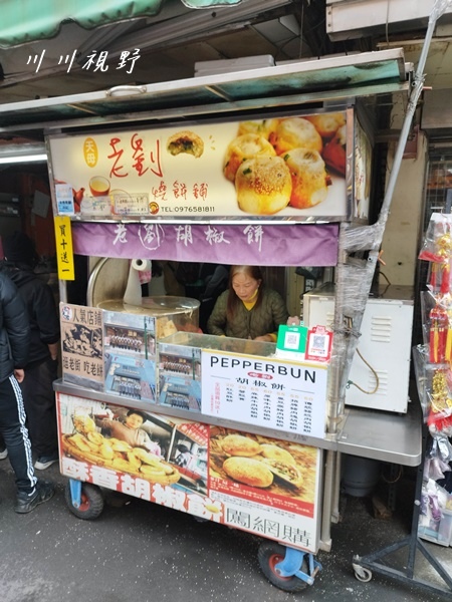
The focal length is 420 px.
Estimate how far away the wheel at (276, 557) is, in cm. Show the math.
Endpoints: (263, 541), (294, 593)
Real size: about 27.6 cm
Size in pixels = sqrt((294 - 263)^2 + (593 - 541)^2) = 61 px
Depth = focal length * real size / size in pixels = 420 * 27.6 / 61 = 190.0 cm
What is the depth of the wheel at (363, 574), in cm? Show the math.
Endpoints: (352, 567), (372, 577)
Real size: about 10.1 cm
Size in pixels = sqrt((372 - 352)^2 + (577 - 567)^2) = 22 px
Depth = focal length * real size / size in pixels = 420 * 10.1 / 22 = 192.8 cm
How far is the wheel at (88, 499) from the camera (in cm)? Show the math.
Endpoints: (65, 501), (104, 501)
Real size: about 21.8 cm
Size in pixels = 104 - 65 = 39 px
Depth = focal length * real size / size in pixels = 420 * 21.8 / 39 = 234.8 cm
